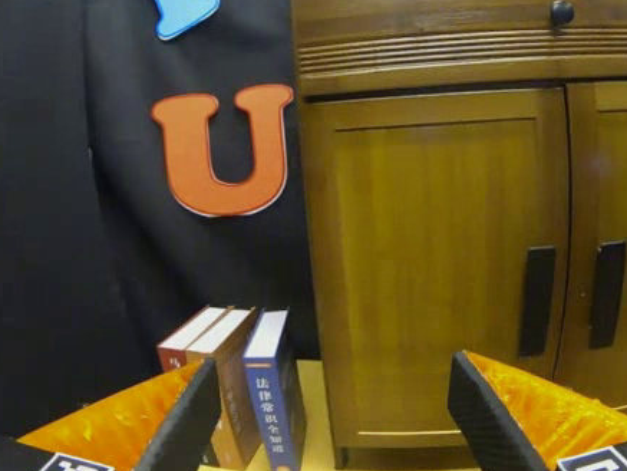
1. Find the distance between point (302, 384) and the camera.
Roughly 888 mm.
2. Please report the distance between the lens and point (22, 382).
Roughly 726 mm.
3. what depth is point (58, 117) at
Roughly 806 mm.
